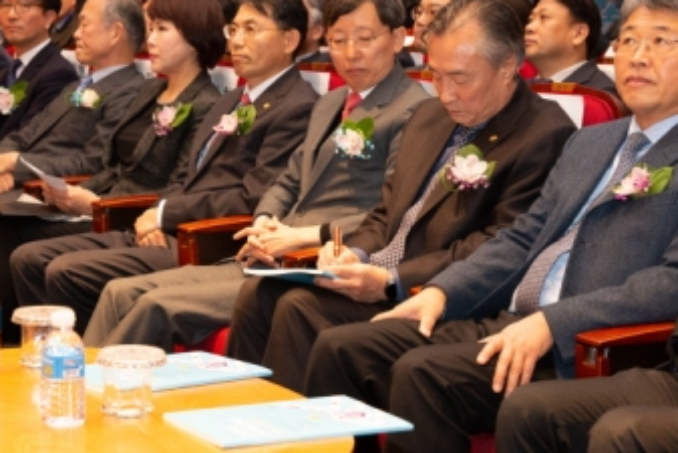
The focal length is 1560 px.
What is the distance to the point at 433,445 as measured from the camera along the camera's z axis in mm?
2674

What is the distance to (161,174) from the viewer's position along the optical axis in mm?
4673

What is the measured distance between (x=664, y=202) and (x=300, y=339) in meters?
0.79

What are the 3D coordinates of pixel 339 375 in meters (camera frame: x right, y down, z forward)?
(0.00, 0.28, 2.95)

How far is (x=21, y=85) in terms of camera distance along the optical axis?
5513 mm

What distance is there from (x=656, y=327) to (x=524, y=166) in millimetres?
630

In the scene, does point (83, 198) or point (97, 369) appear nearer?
point (97, 369)

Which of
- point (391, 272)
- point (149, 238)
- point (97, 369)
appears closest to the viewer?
point (97, 369)

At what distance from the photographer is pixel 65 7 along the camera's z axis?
950 cm

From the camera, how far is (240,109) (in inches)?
169

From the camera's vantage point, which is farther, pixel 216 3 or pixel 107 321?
pixel 216 3

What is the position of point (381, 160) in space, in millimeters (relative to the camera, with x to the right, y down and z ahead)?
(104, -163, 3847)

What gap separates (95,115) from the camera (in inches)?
203

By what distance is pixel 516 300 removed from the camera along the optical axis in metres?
3.09

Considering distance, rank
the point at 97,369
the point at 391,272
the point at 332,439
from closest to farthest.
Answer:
1. the point at 332,439
2. the point at 97,369
3. the point at 391,272

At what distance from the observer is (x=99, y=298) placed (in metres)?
3.96

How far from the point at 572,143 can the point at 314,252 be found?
0.71 metres

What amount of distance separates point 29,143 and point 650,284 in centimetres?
295

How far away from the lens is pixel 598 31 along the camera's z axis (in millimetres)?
4511

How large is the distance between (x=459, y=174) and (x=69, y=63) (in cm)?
267

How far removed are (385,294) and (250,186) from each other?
1015 mm

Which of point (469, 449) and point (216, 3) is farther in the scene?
point (216, 3)

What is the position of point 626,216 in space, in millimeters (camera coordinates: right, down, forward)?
(540, -19, 2915)
